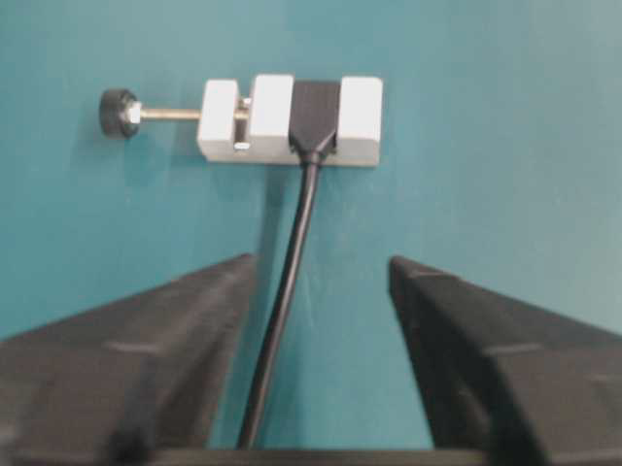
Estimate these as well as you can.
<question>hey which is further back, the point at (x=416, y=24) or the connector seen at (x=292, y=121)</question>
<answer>the point at (x=416, y=24)</answer>
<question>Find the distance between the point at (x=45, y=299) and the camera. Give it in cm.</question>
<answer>21.9 centimetres</answer>
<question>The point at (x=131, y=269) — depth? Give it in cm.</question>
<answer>22.2 centimetres</answer>
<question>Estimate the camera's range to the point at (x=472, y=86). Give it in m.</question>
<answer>0.246 metres</answer>
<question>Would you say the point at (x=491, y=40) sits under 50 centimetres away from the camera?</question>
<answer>yes</answer>
